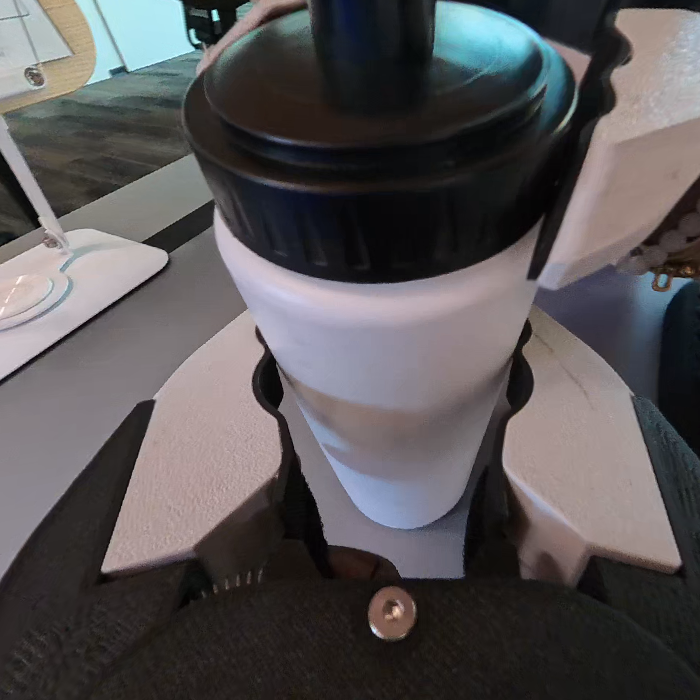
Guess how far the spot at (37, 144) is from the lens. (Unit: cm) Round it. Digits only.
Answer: 299
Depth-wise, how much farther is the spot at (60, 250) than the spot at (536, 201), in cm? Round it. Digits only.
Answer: 38
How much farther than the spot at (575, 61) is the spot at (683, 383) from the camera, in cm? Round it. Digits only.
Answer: 11
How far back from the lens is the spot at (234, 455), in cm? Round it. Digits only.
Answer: 8
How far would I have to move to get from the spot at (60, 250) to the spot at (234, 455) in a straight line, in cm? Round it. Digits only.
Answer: 47
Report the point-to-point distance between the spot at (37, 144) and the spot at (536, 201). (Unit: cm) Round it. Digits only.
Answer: 388
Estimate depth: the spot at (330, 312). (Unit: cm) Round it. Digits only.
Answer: 7
